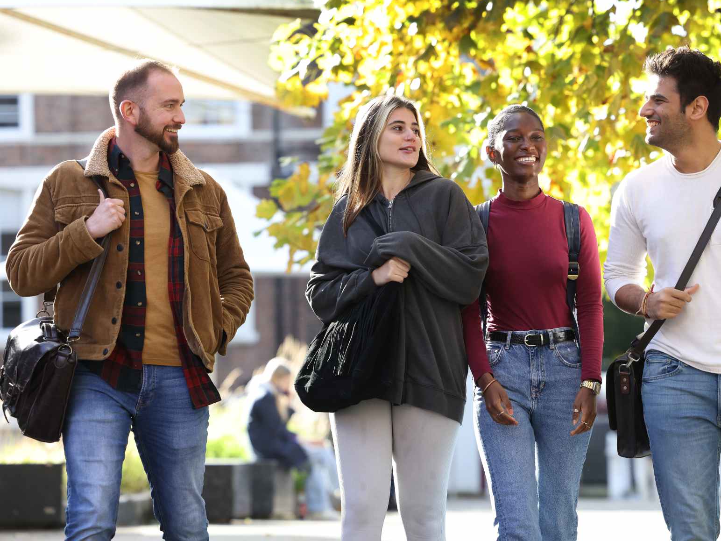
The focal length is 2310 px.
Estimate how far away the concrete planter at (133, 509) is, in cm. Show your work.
Endpoints: (117, 518), (154, 518)
Physical size: about 31.3 cm
Size in pixels = 154 - 117 = 37 px
Distance = focal length * physical size / size in pixels = 2310 * 31.3 / 37 = 1954.1 cm
